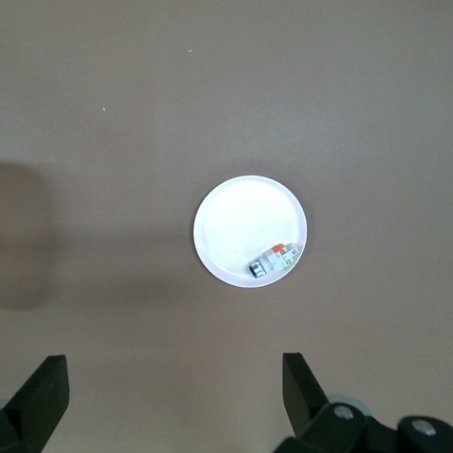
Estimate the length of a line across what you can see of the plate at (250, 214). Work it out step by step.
Actual size ~ 18.5 cm
Opposite edges: (193, 231), (306, 231)
Apparent size = 306 - 193 = 113 px
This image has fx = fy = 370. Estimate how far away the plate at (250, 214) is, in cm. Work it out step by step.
Depth = focal length * actual size / apparent size = 370 * 18.5 / 113 = 60.6 cm
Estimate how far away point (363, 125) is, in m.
0.588
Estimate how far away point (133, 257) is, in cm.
62.7
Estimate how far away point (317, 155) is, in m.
0.596
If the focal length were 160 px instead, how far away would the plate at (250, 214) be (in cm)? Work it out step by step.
Depth = focal length * actual size / apparent size = 160 * 18.5 / 113 = 26.2 cm
